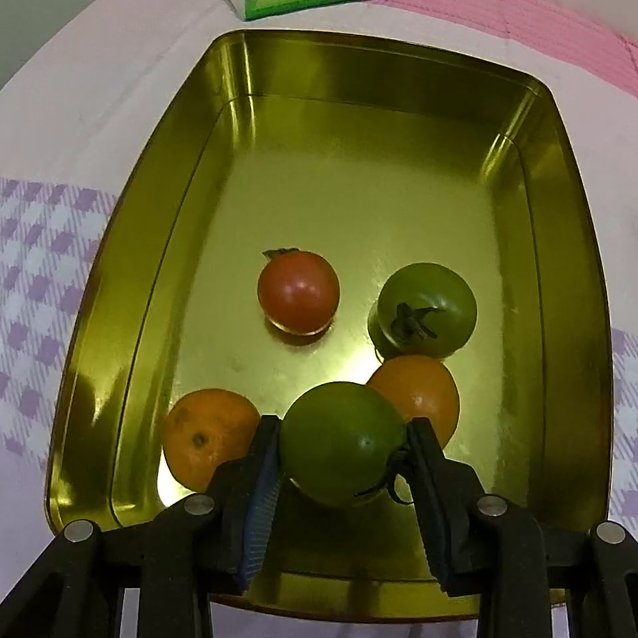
> Which of the green tomato at x=341, y=432 or the red tomato at x=298, y=282 leaves more empty space between itself and the top of the image?
the green tomato
> If someone viewed this photo upside down, would the green tomato at x=341, y=432 look higher than the red tomato at x=298, y=282 to them?
yes
